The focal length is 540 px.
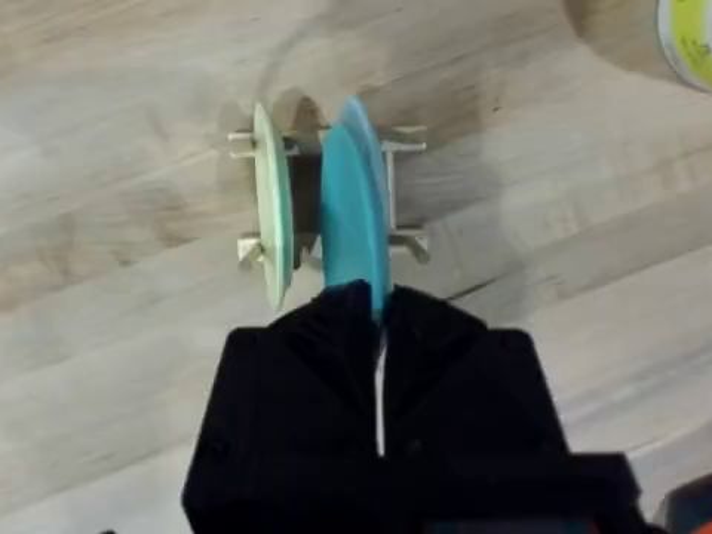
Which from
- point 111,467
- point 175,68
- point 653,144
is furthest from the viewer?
point 111,467

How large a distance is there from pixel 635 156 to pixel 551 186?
0.064 m

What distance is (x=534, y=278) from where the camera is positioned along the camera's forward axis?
39.1 centimetres

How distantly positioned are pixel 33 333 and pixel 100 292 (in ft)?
0.177

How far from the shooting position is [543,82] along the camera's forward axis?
36.1 centimetres

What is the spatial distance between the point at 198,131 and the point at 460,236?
0.625 ft

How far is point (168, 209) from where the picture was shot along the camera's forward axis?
1.198ft

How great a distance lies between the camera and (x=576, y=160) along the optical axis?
37.4 cm

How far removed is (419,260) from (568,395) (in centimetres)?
16.2

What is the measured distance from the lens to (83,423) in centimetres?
39.4

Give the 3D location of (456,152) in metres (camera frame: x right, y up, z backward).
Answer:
(0.069, 0.079, -0.368)

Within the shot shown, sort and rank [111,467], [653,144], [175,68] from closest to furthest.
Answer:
[175,68] < [653,144] < [111,467]

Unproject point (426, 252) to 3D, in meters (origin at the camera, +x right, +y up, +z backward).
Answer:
(0.049, 0.010, -0.377)

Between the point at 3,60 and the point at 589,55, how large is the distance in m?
0.376

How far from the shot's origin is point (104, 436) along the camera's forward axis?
397mm

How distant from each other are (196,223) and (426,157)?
0.161m

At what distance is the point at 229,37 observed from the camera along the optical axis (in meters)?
0.344

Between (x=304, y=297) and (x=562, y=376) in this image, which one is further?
(x=562, y=376)

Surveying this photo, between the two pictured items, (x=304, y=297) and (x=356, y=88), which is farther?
(x=304, y=297)

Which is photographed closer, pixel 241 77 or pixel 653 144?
pixel 241 77

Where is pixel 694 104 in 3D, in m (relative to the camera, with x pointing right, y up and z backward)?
(0.238, 0.114, -0.370)

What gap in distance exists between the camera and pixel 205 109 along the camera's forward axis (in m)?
0.353

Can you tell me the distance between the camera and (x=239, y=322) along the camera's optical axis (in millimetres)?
385
